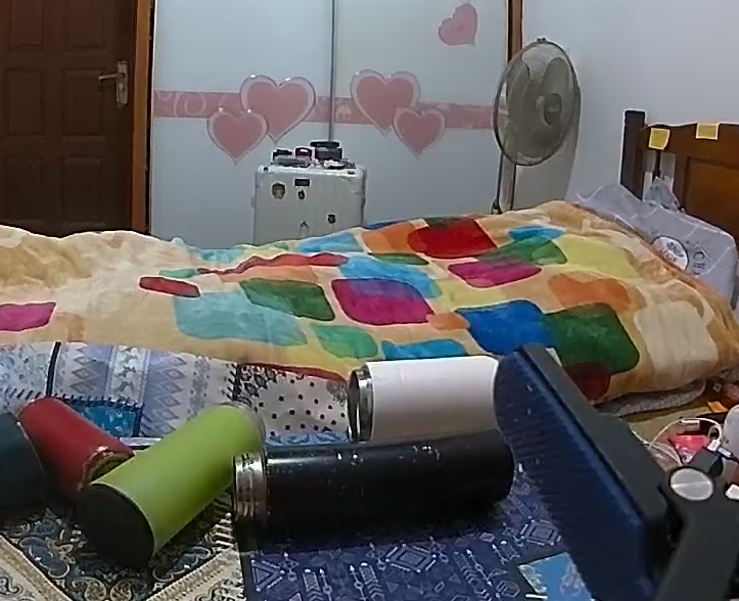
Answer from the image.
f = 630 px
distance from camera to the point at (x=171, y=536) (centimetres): 39.5
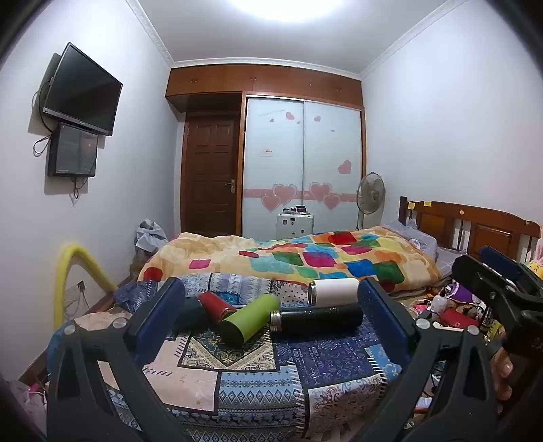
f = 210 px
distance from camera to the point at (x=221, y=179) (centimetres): 287.8
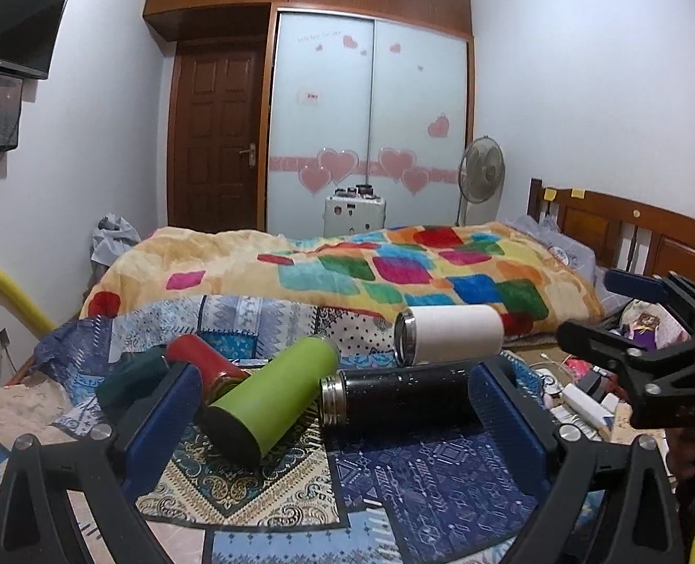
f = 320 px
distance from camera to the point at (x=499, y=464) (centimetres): 24.9
